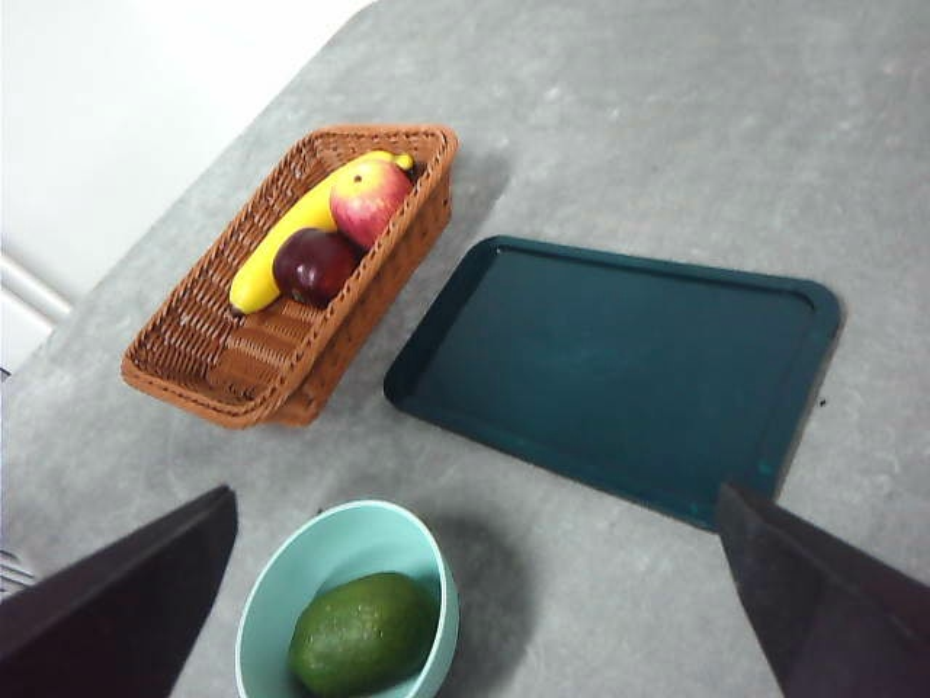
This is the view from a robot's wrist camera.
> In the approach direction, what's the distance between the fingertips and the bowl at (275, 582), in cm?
About 18.9cm.
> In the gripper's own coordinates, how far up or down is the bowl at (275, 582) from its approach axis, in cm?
Shift 18.2cm down.
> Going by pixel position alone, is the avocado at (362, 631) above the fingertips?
No.
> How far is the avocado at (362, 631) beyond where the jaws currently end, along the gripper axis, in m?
Something like 0.148m.
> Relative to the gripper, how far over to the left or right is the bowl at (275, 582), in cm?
Best guess: 11.2cm left.
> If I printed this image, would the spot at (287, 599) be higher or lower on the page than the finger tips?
The spot at (287, 599) is lower in the image.
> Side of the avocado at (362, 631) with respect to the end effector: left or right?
Left for the avocado at (362, 631).
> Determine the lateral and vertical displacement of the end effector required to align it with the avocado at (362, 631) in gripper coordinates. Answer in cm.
Move the gripper 5.7cm left and 17.7cm down.
